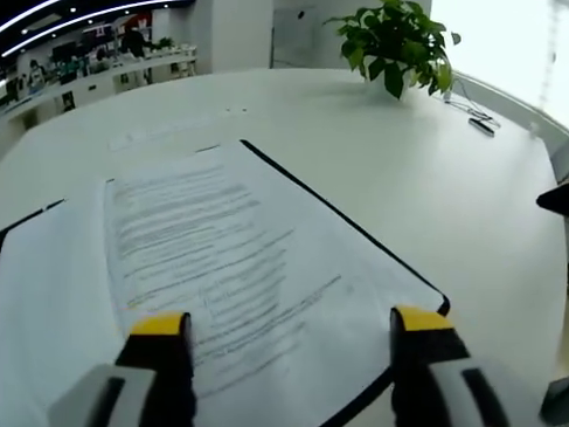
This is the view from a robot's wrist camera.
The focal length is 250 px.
Q1. What's the 3D distance the spot at pixel (286,60) to the spot at pixel (422,116), in centimeters? Format: JSON
A1. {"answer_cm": 310}

Q2. I need to know: is the spot at pixel (166,68) nearer the camera than the spot at pixel (302,19) is? Format: JSON
A2. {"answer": false}

Q3. Let me know the depth of the spot at pixel (286,60). I need it in centimeters. Format: JSON
A3. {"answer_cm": 299}

